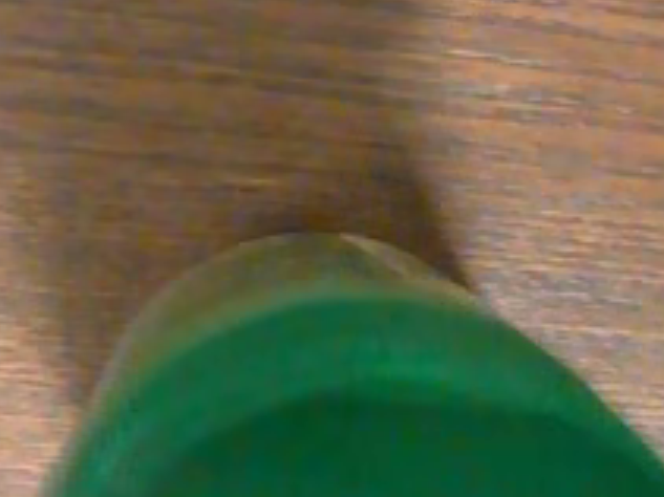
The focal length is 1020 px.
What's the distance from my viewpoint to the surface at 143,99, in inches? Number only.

6.3

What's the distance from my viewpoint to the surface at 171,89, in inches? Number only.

6.3

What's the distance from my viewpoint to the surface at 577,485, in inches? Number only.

3.3

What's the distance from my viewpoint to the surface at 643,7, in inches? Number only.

6.6

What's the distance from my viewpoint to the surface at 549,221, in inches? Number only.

6.7

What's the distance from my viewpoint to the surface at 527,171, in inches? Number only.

6.7

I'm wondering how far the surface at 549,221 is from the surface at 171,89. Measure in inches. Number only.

2.6

